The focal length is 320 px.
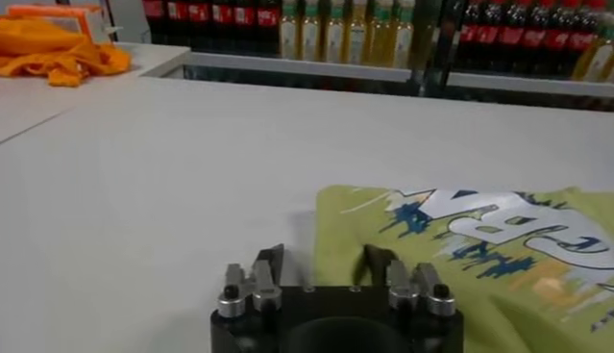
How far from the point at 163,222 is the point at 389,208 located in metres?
0.185

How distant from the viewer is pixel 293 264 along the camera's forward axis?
0.254 m

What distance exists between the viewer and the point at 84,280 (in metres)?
0.207

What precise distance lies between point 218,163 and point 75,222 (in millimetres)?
138

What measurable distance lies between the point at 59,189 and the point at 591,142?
0.658 m

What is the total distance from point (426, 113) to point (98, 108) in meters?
0.484

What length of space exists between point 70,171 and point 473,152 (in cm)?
45.6

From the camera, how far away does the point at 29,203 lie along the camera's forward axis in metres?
0.266

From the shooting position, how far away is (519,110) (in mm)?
544

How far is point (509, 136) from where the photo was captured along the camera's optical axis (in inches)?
17.76

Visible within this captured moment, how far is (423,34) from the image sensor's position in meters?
0.937

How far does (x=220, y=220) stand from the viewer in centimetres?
26.6

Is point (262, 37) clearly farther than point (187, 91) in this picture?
Yes

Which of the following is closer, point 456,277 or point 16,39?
point 456,277

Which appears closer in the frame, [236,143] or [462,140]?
[236,143]

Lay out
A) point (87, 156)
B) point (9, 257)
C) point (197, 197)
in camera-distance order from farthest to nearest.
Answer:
point (87, 156)
point (197, 197)
point (9, 257)

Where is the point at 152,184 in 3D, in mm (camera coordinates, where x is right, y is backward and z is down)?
(-148, -302, 7)

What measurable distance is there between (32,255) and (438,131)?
46.1cm

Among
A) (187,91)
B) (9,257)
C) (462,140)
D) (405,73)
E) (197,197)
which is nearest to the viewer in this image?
(9,257)

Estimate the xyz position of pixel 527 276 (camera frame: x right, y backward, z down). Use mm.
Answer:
(140, -199, 64)

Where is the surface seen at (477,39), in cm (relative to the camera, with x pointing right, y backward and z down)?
(52.8, -98.2, -42.3)

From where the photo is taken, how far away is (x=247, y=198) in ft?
0.964

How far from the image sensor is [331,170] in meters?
0.344
